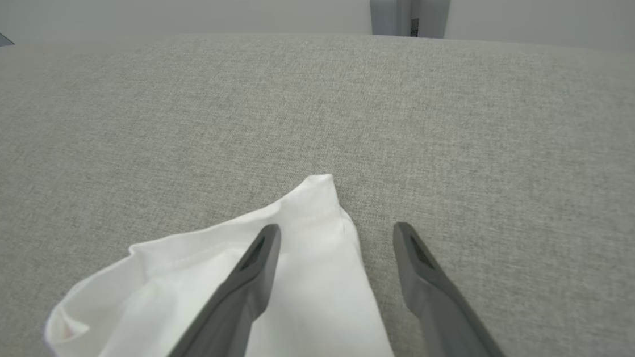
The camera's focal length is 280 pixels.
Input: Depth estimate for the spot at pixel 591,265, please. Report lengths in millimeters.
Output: It's about 92mm away.
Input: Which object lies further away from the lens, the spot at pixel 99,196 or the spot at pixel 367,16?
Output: The spot at pixel 367,16 is farther.
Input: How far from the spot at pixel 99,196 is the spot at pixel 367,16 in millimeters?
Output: Around 432mm, point to point.
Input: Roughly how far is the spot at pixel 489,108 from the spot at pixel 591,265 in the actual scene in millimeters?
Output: I'd say 83mm.
